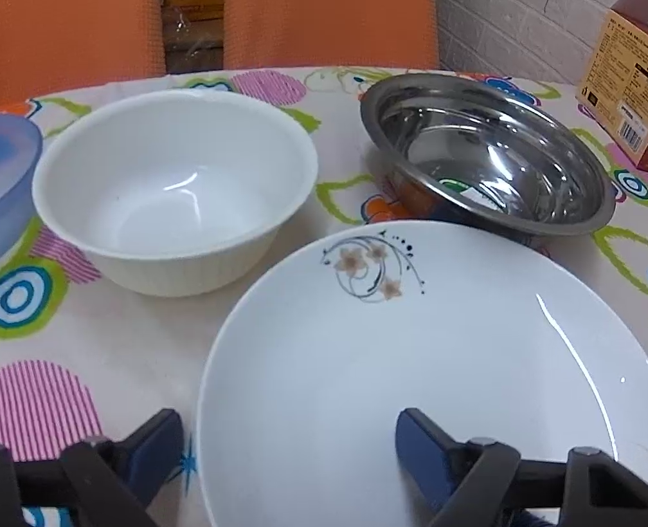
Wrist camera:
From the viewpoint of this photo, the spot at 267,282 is 163 mm away.
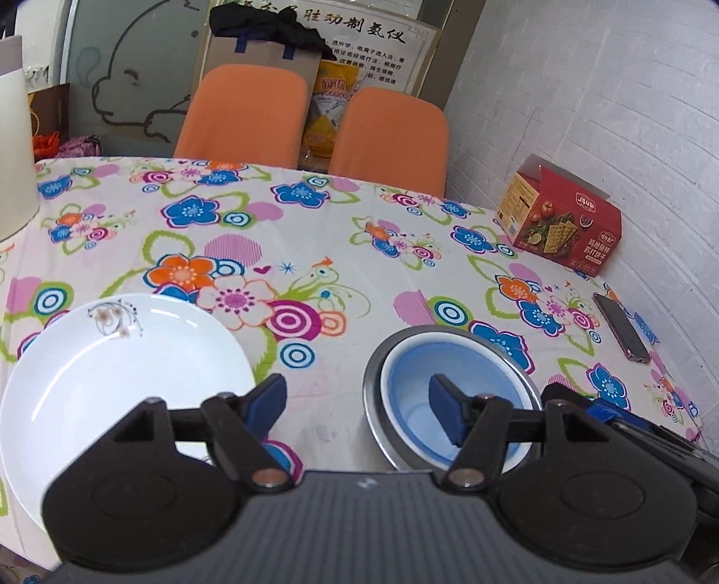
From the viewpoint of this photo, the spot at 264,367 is 235 mm away.
